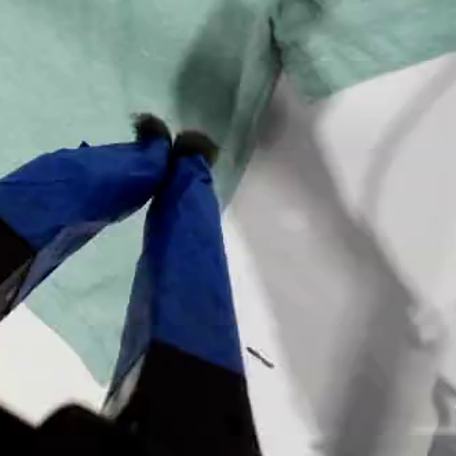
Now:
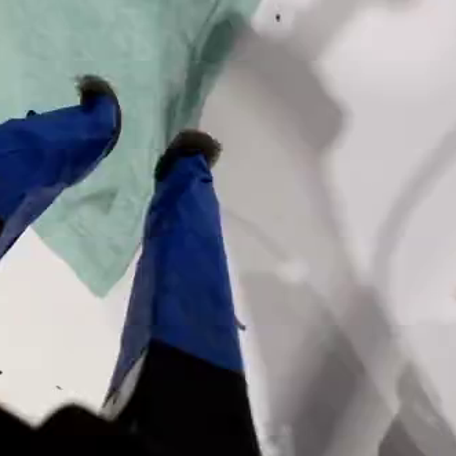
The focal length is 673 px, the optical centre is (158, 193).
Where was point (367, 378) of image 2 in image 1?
[399, 389]
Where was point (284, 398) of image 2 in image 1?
[323, 419]
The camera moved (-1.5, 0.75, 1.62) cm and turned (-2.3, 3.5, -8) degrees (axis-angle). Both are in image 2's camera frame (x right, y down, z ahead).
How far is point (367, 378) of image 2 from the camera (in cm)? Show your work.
Match in image 1: (399, 389)
Lens distortion: small
With the camera's turn undone = (399, 389) rotated by (2.3, -3.5, 8) degrees = (325, 385)
Shift in x = 325 - 367 = -42 px
Pixels from centre = 325 - 158 = 167 px
Depth = (focal length * move right - pixels from centre * move ahead) / shift = (673 * (-1.5) - 167 * 1.62) / (-42) = (-1009.5 - 270.54) / (-42) = -1280.04 / (-42) = 30.5 cm
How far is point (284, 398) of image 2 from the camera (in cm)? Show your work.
Match in image 1: (323, 419)
Lens distortion: small
With the camera's turn undone = (323, 419) rotated by (2.3, -3.5, 8) degrees = (248, 404)
Shift in x = 248 - 284 = -36 px
Pixels from centre = 248 - 158 = 90 px
Depth = (focal length * move right - pixels from centre * move ahead) / shift = (673 * (-1.5) - 90 * 1.62) / (-36) = (-1009.5 - 145.8) / (-36) = -1155.3 / (-36) = 32.1 cm
